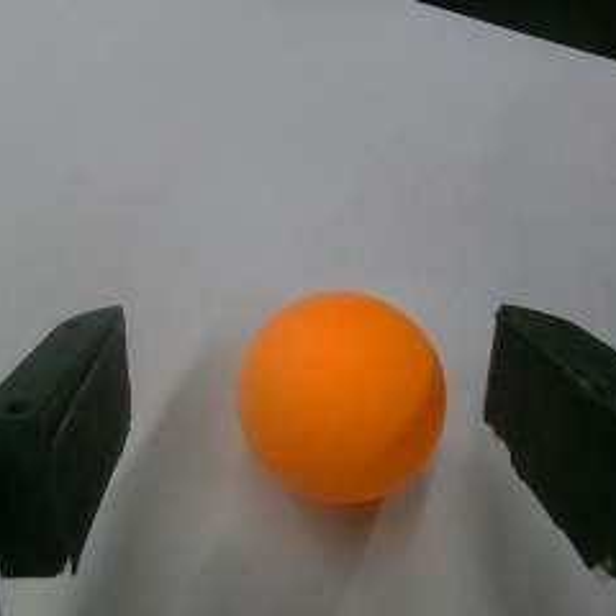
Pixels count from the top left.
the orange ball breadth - 4 centimetres
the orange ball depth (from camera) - 9 centimetres
